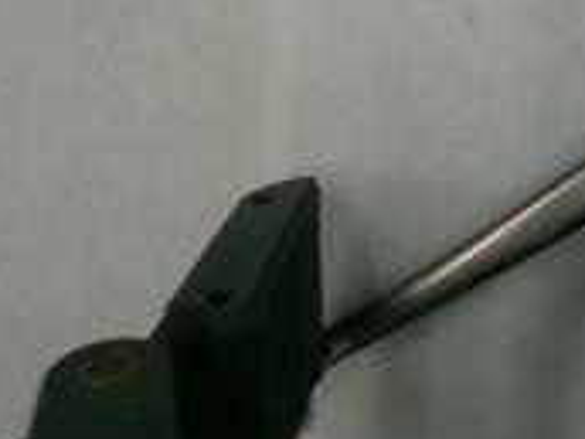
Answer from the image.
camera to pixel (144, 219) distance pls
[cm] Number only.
11.6
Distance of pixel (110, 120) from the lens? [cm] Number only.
11.5
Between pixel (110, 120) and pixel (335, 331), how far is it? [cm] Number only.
4.5
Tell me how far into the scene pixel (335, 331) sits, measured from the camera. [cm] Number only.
11.1
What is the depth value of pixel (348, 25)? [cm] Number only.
10.5
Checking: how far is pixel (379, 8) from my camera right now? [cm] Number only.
10.3
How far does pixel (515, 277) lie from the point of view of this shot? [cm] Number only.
10.4
